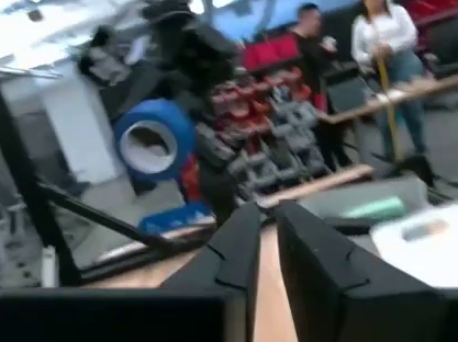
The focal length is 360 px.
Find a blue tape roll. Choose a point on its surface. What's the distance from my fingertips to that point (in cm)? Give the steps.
Where the fingertips would meet: pixel (266, 214), depth ≈ 10.9 cm
Blue tape roll: pixel (156, 117), depth ≈ 26.7 cm
Ahead = object depth - fingertip depth = 26.7 - 10.9 = 15.8 cm
Right of the fingertips ≈ -6.7 cm
Down from the fingertips ≈ -4.6 cm
Straight-line distance = √(ahead² + right² + down²) = √(15.8² + (-6.7)² + (-4.6)²) = 17.8 cm
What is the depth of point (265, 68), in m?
2.29
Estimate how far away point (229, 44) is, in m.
0.35
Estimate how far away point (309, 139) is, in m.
2.35
